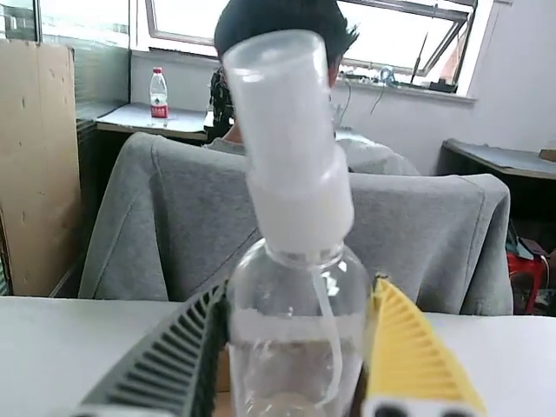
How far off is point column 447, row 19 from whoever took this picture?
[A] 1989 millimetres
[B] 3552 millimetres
[A]
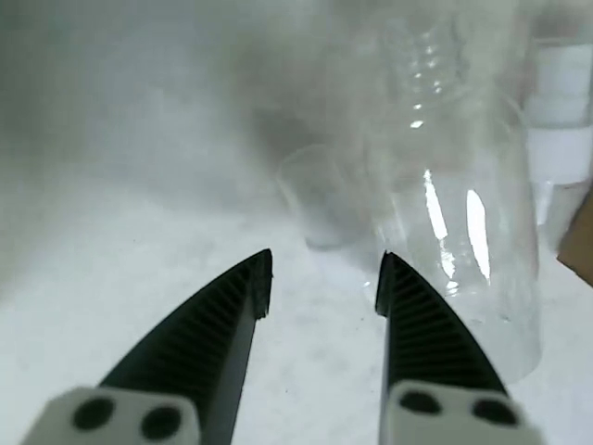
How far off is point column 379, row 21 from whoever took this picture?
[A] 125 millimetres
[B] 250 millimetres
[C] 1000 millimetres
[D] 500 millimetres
[A]
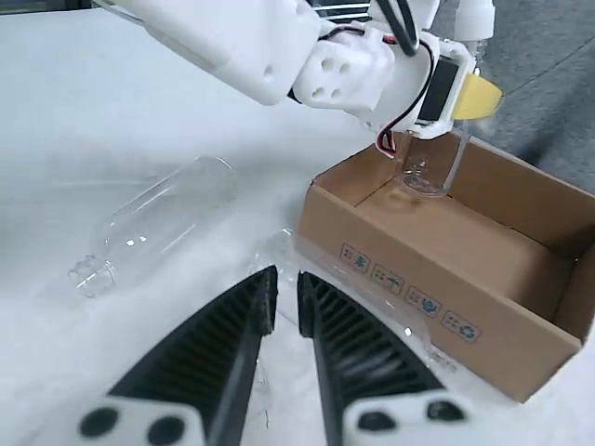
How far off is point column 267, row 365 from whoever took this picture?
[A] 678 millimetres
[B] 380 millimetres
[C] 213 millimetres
[C]
